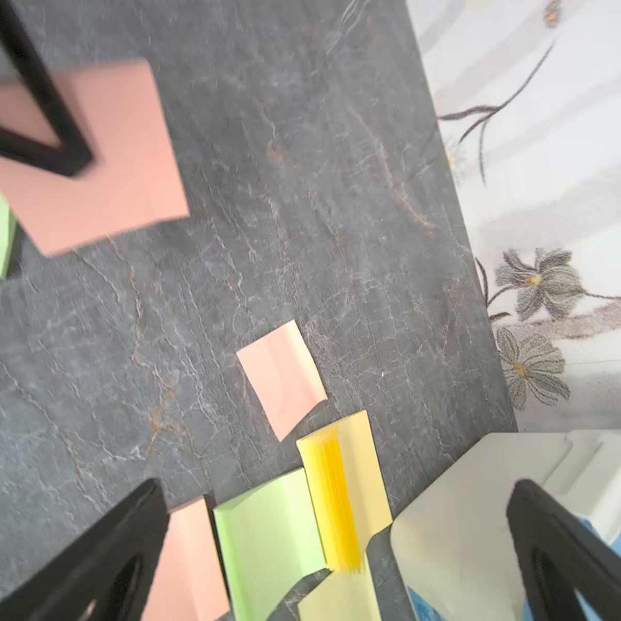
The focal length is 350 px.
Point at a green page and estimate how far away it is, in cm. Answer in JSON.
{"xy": [266, 522], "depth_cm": 28.1}
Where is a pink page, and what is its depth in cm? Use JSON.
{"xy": [128, 192], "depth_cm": 19.4}
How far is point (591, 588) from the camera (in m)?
0.069
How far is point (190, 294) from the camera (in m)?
0.296
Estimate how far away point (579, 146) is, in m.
0.389
